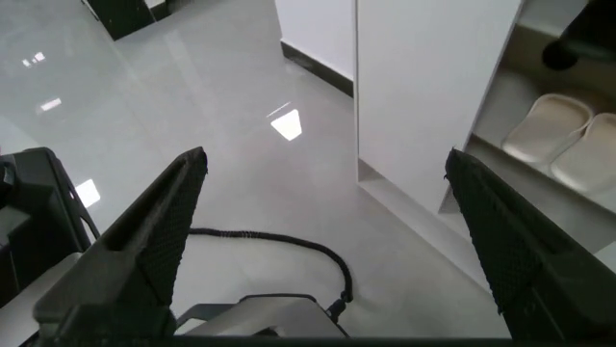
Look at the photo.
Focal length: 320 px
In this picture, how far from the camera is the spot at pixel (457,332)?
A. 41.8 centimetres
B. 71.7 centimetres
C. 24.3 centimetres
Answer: B.
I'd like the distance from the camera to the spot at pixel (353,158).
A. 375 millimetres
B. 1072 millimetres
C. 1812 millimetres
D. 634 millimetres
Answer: B.
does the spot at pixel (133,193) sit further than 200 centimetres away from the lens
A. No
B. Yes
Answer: A.
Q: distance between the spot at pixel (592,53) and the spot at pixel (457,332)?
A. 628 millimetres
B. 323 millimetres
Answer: A.
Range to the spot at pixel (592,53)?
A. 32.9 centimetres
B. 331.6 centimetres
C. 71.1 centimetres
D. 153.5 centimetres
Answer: A.
